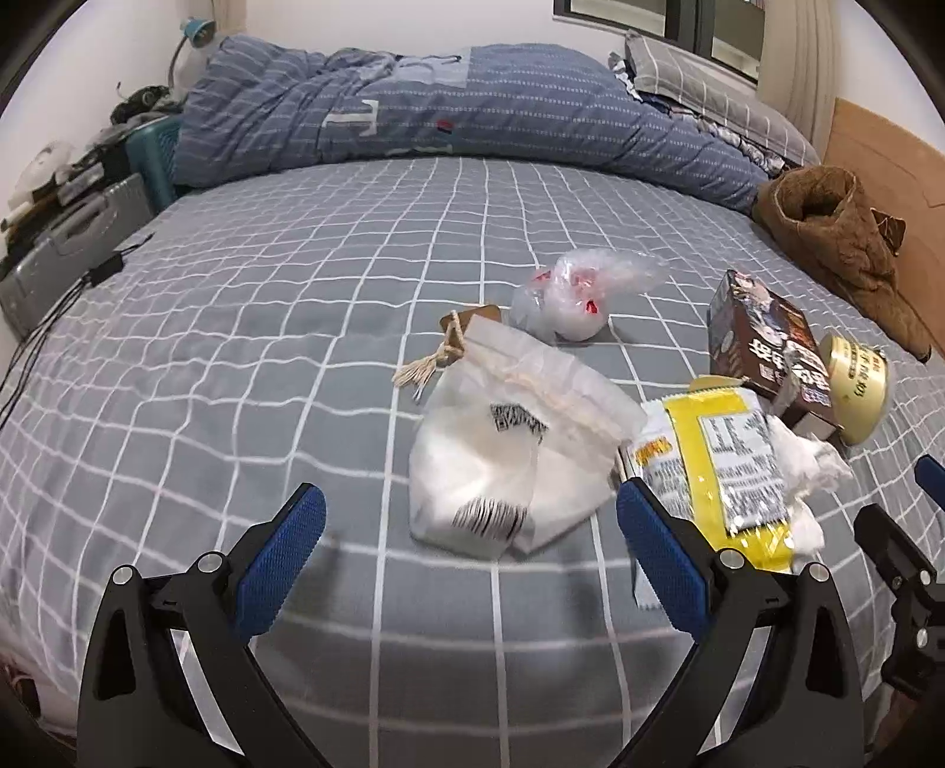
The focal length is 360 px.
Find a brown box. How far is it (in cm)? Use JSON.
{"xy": [768, 355], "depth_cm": 17.1}
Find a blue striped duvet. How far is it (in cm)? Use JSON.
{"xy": [443, 113], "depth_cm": 57.3}
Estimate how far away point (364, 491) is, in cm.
15.7
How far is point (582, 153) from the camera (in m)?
0.627
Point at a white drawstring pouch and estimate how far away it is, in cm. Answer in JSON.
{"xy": [520, 449], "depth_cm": 14.7}
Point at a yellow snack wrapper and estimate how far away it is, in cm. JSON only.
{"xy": [727, 467], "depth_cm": 13.1}
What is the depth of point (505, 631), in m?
0.120
